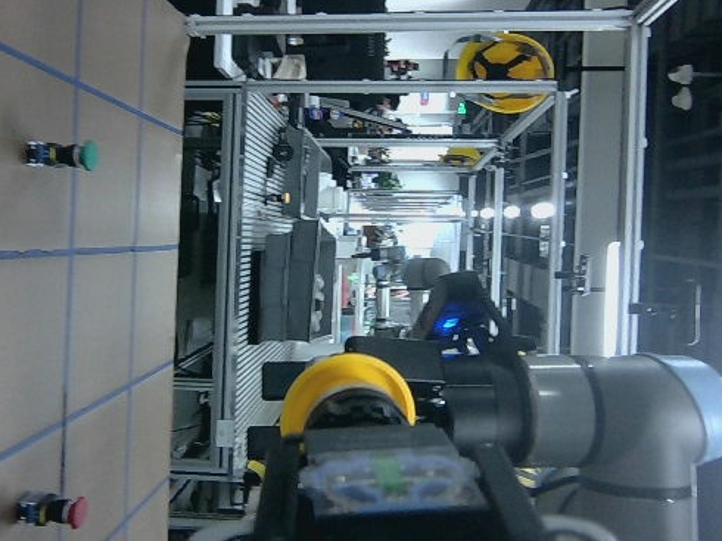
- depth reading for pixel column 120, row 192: 42.9 in.
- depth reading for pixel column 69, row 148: 31.9 in.
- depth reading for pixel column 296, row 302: 84.0 in.
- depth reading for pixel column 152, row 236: 48.6 in.
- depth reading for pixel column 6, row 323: 31.4 in.
